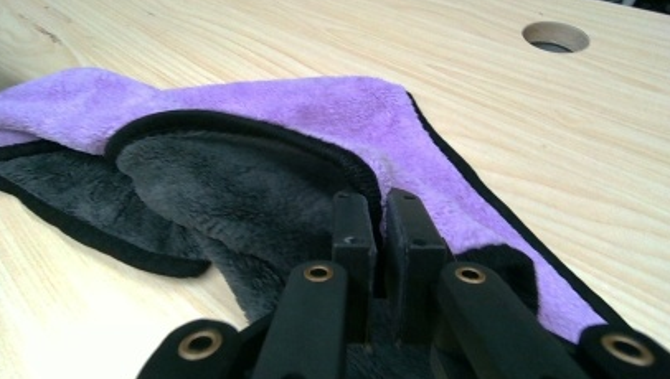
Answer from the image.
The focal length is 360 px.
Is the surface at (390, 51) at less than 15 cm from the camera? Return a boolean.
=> False
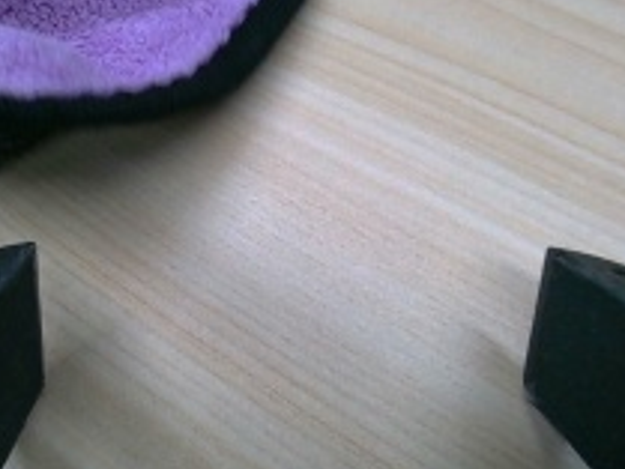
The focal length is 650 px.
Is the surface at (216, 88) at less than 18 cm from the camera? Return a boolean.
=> True
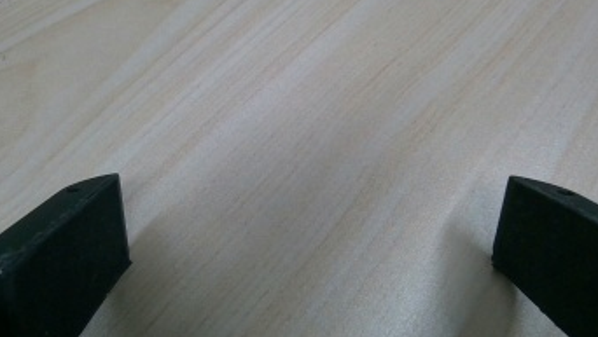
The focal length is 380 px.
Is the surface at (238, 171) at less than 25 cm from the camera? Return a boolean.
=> True
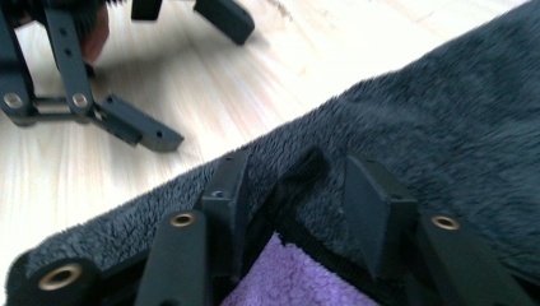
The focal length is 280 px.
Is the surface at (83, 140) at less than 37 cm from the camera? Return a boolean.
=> True
